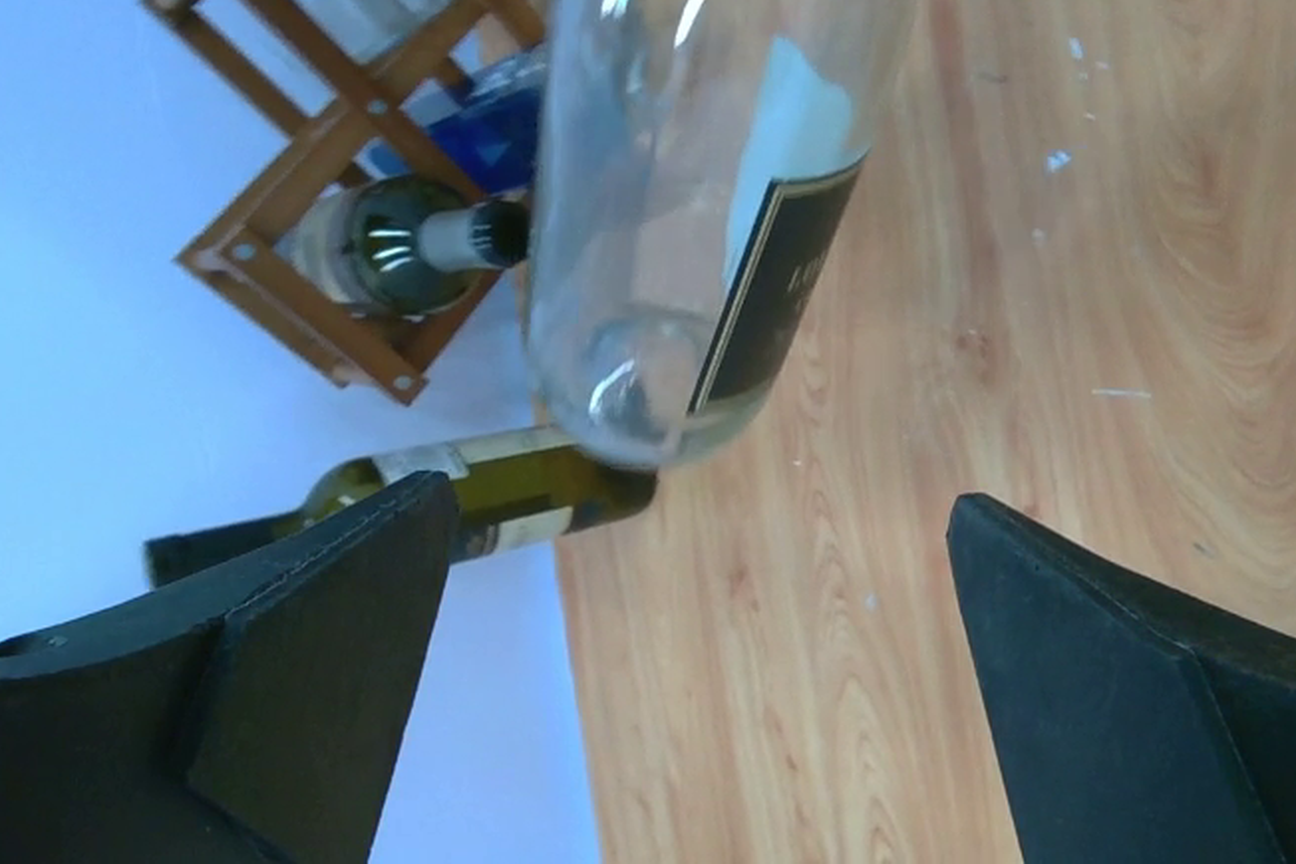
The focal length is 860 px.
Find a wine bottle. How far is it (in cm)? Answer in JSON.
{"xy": [394, 249], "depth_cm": 43.0}
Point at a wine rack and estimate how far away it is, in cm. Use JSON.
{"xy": [358, 348], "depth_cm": 45.8}
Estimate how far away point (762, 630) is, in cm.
51.6
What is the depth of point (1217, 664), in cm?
7.5
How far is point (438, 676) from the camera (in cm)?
67.6
